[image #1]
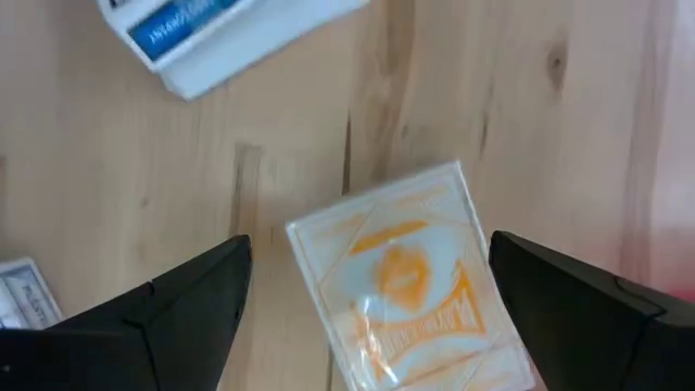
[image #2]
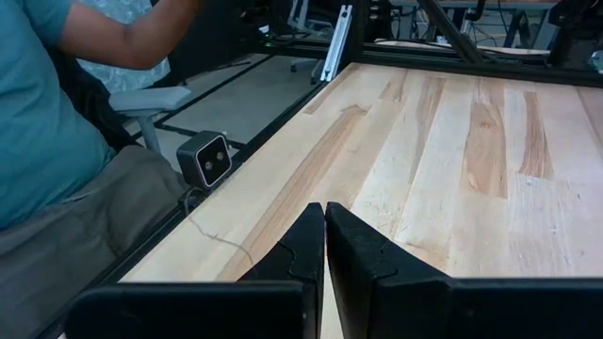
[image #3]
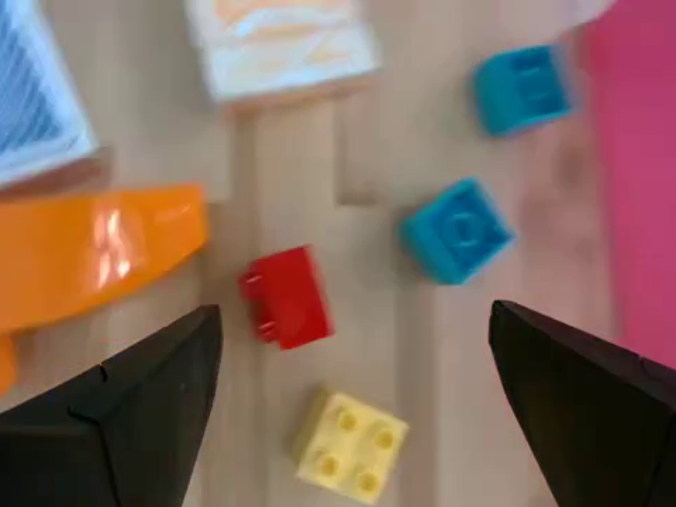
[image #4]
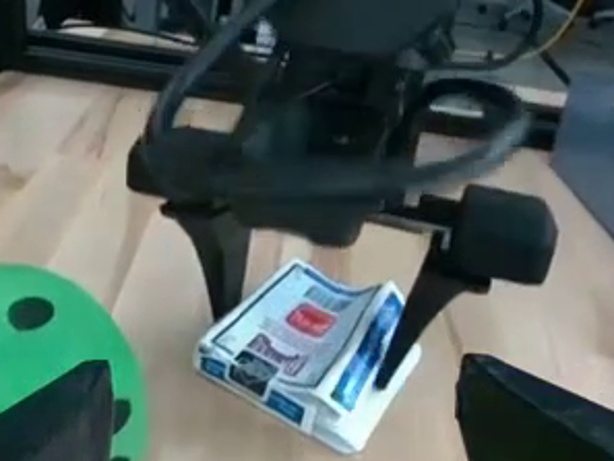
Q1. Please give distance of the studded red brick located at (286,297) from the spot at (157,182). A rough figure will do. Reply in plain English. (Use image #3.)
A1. Close to 69 millimetres.

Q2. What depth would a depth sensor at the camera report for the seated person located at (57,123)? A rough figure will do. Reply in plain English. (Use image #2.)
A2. About 532 millimetres from the camera.

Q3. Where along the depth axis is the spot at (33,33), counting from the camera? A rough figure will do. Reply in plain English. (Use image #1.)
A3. 135 millimetres or so.

